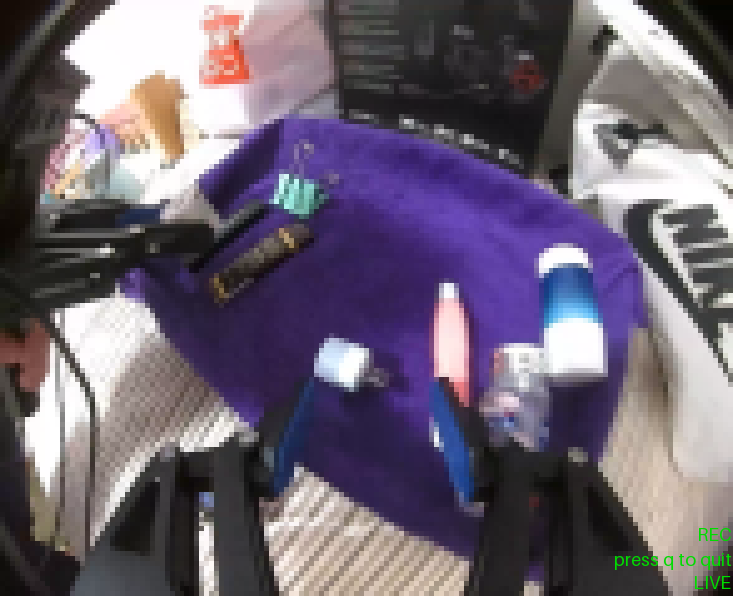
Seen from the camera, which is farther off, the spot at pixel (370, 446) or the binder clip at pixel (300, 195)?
binder clip at pixel (300, 195)
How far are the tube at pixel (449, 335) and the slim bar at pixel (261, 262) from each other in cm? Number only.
12.2
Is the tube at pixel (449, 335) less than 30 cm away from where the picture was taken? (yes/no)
Yes
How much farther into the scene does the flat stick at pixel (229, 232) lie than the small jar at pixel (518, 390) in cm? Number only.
8.2
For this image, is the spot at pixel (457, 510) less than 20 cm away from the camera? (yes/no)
Yes
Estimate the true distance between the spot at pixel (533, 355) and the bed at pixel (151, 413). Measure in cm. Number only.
23.5
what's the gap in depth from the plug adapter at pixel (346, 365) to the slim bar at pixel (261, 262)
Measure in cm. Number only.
4.4
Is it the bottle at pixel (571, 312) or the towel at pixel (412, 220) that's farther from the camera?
towel
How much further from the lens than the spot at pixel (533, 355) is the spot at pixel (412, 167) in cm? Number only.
8.2
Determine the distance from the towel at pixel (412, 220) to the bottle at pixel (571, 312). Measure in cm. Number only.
11.9
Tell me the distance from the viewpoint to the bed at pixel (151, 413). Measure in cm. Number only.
14.3
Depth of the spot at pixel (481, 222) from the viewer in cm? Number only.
18.2
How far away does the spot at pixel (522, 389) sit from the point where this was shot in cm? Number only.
10.5
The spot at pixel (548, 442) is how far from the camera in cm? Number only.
11.6
